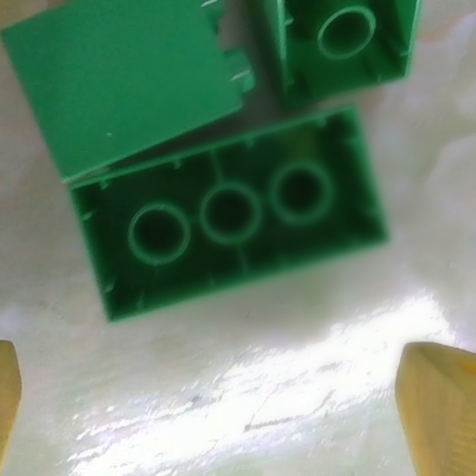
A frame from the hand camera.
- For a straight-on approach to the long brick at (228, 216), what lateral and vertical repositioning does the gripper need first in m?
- right: 0.004 meters; up: 0.007 meters
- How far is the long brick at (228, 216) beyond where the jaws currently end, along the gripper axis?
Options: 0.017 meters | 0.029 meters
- 0.029 meters
